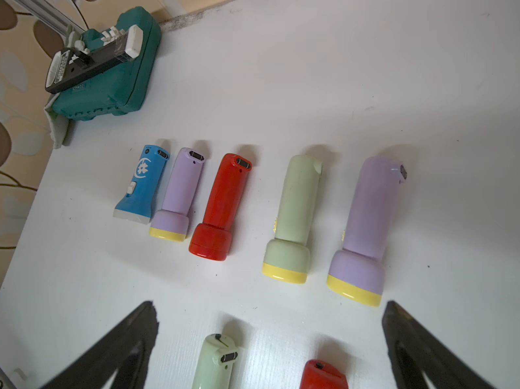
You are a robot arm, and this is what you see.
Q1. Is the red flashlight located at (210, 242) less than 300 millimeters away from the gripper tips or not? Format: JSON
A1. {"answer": true}

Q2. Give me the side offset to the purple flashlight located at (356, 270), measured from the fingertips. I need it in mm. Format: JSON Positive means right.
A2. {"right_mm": 72}

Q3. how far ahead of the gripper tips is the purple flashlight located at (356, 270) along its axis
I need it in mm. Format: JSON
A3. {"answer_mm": 76}

